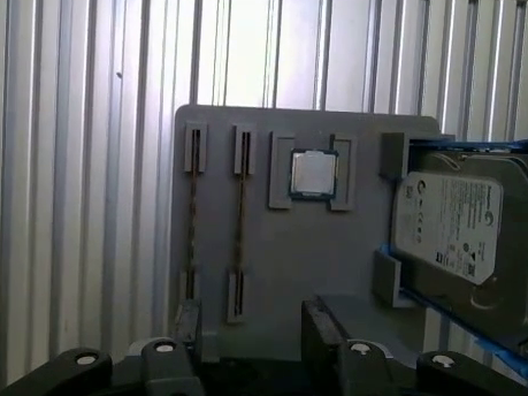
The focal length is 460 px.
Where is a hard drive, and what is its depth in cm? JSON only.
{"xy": [471, 236], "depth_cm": 25.7}
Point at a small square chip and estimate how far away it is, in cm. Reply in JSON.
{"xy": [314, 174], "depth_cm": 33.8}
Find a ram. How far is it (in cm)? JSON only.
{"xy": [238, 226], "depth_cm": 34.6}
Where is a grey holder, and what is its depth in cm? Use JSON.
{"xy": [346, 246], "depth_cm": 35.4}
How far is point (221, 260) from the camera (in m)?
0.35
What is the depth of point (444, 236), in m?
0.28
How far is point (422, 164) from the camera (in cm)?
30.9
